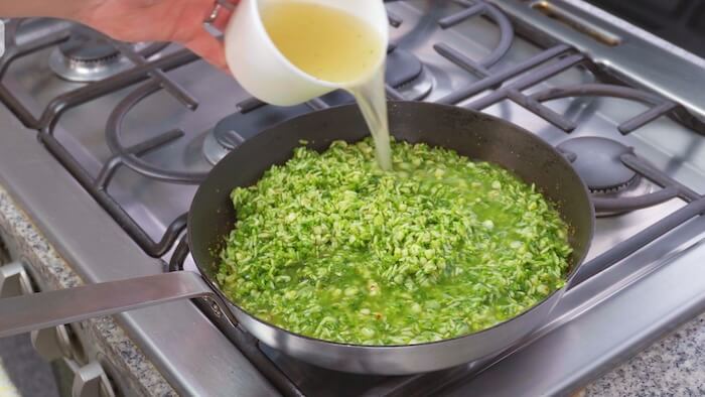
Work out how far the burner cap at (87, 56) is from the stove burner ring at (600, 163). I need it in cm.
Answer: 45.5cm.
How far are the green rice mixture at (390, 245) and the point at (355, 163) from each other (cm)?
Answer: 10.0cm.
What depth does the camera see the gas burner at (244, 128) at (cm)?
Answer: 95.9cm.
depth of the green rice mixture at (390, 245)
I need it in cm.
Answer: 81.6cm.
